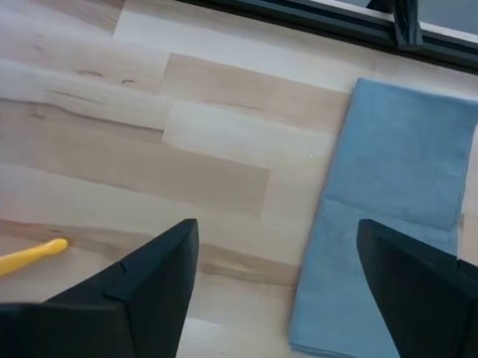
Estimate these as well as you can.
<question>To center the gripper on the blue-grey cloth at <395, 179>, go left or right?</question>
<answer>right</answer>
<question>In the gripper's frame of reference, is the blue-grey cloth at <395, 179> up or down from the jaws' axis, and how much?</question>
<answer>down: 0.04 m</answer>
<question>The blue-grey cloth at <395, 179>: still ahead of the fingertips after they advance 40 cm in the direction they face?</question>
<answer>nope</answer>
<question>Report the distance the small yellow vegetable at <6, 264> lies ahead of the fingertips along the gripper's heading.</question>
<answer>0.11 m</answer>
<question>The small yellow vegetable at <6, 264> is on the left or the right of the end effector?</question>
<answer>left</answer>
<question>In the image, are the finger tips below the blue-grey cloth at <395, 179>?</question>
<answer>yep</answer>
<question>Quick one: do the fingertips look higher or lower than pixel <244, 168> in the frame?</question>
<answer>lower</answer>
